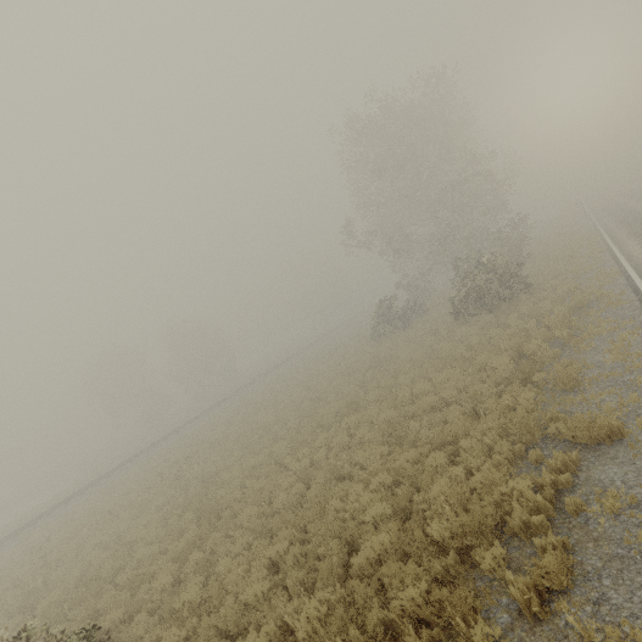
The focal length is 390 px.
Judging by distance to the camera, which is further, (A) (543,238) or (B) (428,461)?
(A) (543,238)

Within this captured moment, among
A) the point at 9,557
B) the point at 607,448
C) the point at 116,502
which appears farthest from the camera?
the point at 9,557

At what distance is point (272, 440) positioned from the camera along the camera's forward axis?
1764cm

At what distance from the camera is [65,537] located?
1854 cm

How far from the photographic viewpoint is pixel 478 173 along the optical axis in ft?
93.9

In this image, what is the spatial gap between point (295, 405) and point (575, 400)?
1571 cm

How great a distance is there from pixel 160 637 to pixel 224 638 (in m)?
2.24

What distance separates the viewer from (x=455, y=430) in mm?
9783

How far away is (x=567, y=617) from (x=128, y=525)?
678 inches

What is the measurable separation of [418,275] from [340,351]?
11.8 m

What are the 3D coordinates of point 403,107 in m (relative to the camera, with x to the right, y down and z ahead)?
(6.32, -16.32, 30.29)

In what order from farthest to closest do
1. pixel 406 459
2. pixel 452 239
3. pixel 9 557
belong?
1. pixel 452 239
2. pixel 9 557
3. pixel 406 459

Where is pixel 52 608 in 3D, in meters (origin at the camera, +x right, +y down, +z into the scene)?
(-7.77, 8.34, 11.01)

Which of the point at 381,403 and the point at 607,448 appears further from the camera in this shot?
the point at 381,403

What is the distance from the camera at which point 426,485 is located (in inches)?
322

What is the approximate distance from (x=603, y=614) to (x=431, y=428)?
6841 mm

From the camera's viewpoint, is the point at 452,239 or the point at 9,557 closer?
the point at 9,557

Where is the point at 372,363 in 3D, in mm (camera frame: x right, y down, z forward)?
(2877, 2458, 22179)

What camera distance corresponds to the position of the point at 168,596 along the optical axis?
9.45m
